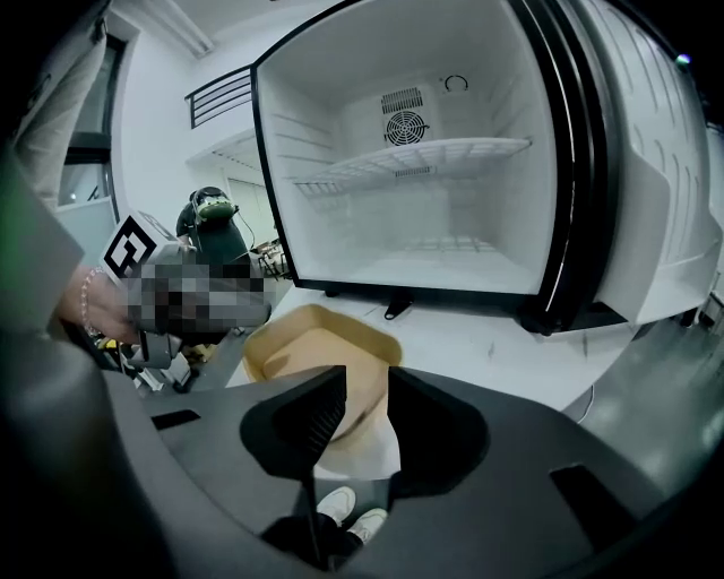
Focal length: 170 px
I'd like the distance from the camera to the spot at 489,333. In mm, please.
184 mm
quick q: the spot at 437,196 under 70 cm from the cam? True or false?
true
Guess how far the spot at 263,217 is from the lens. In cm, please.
404.6 cm
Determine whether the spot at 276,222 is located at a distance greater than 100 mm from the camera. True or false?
true
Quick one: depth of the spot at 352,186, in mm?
390 mm
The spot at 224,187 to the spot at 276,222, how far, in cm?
410.6 cm
